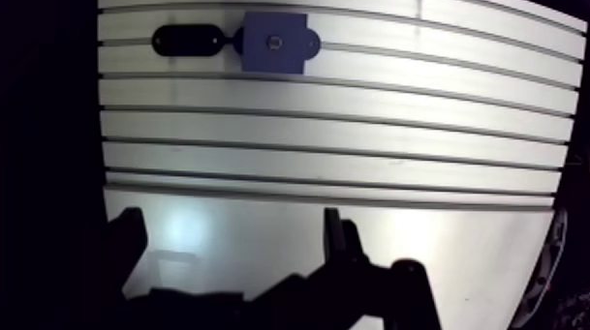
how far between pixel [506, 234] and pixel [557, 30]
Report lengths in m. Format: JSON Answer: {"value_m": 0.368}
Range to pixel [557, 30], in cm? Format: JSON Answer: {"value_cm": 46.8}
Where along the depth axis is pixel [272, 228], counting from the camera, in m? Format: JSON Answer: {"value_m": 0.570}
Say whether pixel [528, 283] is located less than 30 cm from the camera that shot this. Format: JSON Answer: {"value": false}
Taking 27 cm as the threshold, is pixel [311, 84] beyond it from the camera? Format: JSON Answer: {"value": true}
